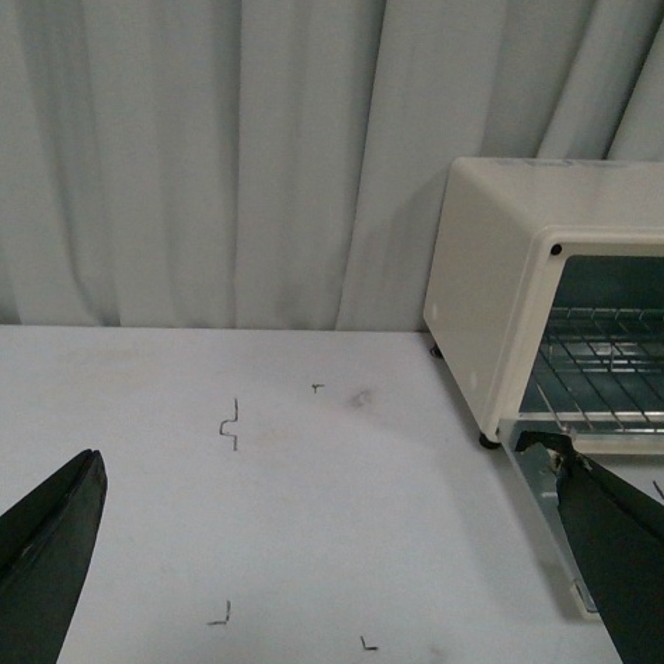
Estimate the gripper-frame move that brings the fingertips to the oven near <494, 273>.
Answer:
6.4 in right / 4.0 in down / 12.4 in forward
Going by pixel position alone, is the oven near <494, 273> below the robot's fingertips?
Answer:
No
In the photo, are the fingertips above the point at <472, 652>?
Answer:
Yes
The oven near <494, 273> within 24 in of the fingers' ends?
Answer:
Yes
